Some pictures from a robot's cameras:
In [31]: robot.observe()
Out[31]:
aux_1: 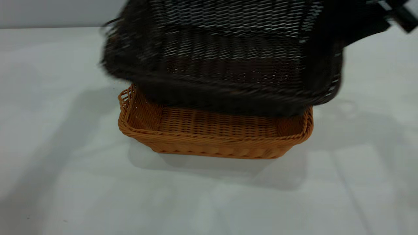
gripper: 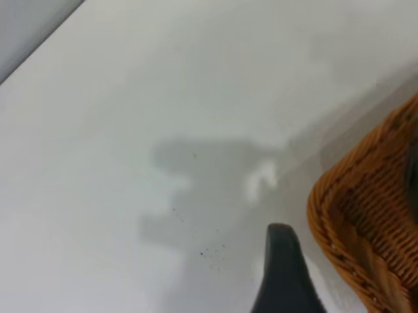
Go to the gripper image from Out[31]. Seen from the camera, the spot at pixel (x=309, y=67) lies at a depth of 38.1 cm.
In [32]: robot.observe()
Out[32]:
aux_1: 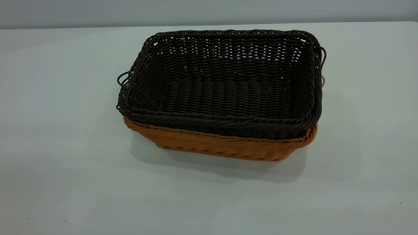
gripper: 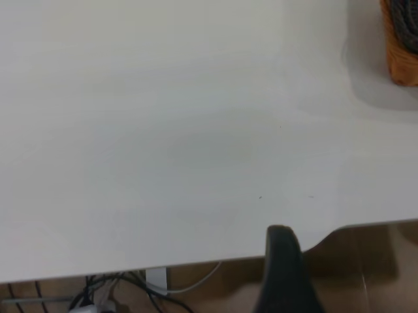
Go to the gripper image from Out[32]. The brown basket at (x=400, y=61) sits 46.2 cm from the camera.
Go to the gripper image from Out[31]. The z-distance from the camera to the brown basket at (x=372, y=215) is 30.8 cm.
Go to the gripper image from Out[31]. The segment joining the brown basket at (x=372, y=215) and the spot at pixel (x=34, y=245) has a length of 31.0 cm.
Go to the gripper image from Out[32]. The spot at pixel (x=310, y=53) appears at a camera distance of 54.6 cm.
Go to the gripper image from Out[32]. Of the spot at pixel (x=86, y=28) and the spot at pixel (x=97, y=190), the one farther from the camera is the spot at pixel (x=86, y=28).
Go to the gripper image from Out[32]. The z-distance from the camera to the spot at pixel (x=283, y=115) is 51.5 cm.
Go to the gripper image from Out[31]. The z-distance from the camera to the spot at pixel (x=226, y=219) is 39.1 cm.
